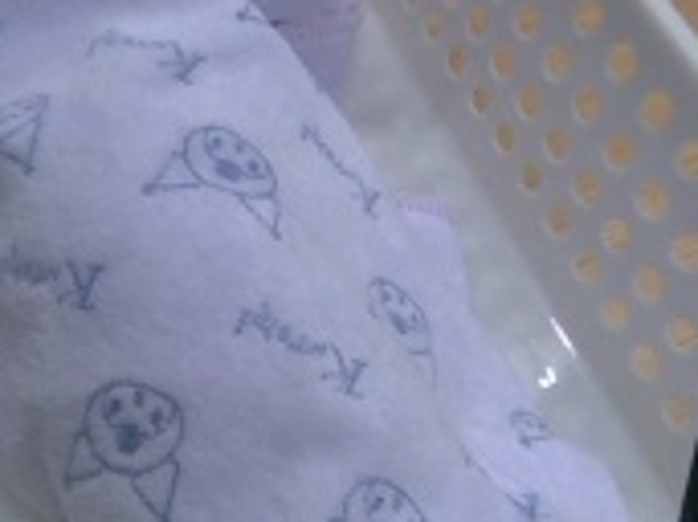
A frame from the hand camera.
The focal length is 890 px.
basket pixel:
(618, 144)
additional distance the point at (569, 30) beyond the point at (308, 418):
88mm
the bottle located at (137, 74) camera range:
Not visible
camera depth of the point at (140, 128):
180mm
